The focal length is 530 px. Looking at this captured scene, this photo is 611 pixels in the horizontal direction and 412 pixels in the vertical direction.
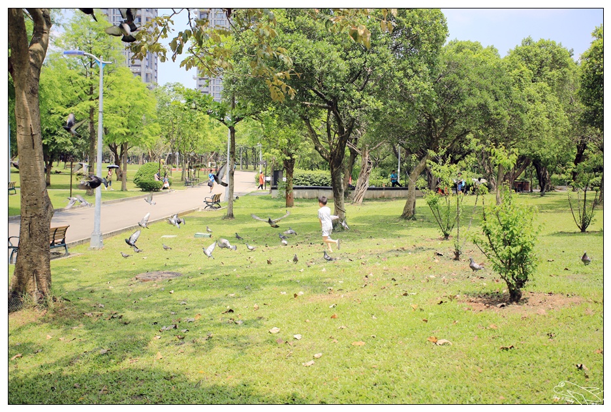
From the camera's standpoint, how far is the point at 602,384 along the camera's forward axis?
4.50m

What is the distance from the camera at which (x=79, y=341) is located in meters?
6.12

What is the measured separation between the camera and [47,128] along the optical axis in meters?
35.1

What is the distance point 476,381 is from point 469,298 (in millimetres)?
2645

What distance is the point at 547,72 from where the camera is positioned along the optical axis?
110 feet

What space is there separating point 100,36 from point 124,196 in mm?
10157

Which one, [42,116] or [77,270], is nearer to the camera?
[77,270]

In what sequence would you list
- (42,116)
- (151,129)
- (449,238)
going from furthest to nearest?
1. (151,129)
2. (42,116)
3. (449,238)

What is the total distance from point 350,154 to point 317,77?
57.5 feet

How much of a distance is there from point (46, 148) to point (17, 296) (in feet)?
116

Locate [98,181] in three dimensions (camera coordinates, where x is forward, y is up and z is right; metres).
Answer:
(7.09, 0.33, -2.77)

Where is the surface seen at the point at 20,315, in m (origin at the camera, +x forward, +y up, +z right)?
(6.75, -1.40, -3.64)

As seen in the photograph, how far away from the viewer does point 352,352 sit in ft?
18.3

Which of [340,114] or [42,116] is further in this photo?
[42,116]

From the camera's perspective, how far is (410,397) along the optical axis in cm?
454

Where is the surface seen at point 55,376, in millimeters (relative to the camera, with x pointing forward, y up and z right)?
(5102, -1650, -2420)

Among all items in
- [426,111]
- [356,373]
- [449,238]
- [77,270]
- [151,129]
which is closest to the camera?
[356,373]

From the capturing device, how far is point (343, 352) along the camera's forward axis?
558 centimetres

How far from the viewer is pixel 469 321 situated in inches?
248

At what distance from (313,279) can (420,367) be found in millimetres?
4375

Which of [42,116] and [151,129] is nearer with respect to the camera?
[42,116]

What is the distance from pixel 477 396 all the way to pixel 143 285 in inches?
259

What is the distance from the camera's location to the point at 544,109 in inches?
985
